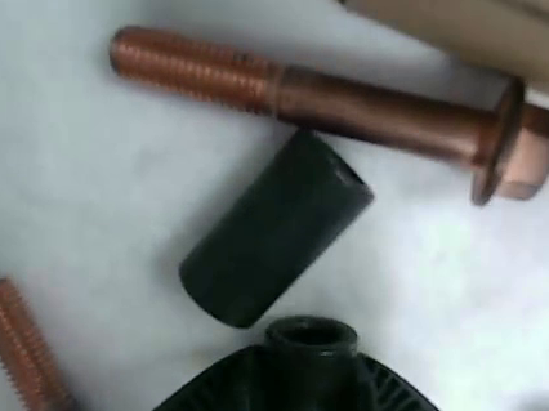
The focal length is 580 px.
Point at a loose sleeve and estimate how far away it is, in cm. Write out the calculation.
Location: (279, 229)
Edges: (199, 306), (341, 158)
Size in pixels = √((341 − 199)² + (306 − 158)²) = 205 px
True size ≈ 3.6 cm
Depth = focal length × true size / size in pixels = 580 × 3.6 / 205 = 10.2 cm
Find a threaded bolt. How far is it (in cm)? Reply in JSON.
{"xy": [27, 371], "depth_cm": 11.5}
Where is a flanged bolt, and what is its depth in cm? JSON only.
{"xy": [329, 97], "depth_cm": 9.3}
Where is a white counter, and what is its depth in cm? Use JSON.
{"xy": [446, 302], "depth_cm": 11.0}
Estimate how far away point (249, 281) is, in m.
0.102
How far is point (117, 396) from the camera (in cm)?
12.1
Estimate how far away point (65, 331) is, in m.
0.116
